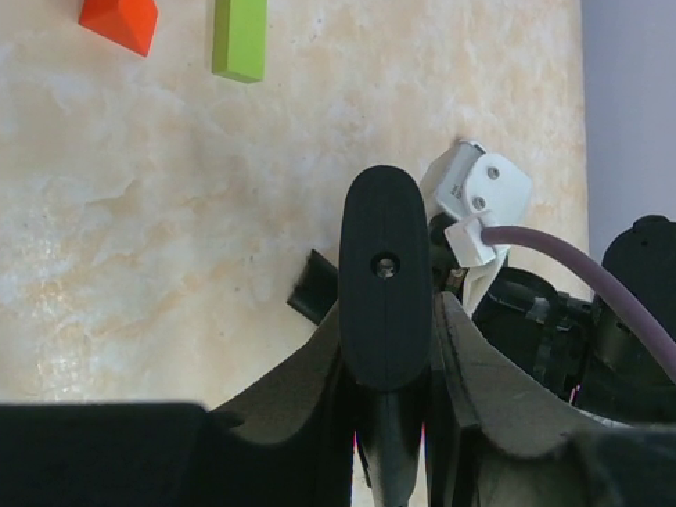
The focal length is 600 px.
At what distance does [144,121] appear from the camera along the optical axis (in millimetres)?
301

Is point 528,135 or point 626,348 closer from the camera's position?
point 626,348

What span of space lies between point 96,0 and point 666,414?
321mm

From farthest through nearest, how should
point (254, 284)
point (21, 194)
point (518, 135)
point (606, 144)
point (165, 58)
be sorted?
point (606, 144)
point (518, 135)
point (254, 284)
point (165, 58)
point (21, 194)

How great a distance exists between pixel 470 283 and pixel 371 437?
0.611 feet

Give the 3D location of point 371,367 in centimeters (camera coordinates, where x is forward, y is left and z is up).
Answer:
(9.4, -0.6, -1.8)

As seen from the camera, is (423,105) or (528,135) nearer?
(423,105)

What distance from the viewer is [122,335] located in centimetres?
29.9

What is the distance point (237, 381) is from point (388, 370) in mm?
270

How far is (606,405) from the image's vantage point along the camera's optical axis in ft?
0.92

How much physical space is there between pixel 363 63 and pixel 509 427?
37.6 centimetres

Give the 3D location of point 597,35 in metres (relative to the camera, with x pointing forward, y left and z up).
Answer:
(0.781, -0.359, 0.301)

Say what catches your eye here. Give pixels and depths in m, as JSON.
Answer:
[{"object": "red block", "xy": [118, 7], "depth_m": 0.260}, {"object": "remote", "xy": [384, 265], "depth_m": 0.100}, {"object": "green block", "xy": [240, 29], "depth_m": 0.324}]

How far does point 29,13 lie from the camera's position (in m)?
0.26

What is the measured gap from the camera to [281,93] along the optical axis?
365 millimetres

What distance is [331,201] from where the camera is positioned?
1.317ft

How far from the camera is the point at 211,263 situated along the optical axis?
33.4 cm

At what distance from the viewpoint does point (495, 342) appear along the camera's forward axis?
0.31 meters
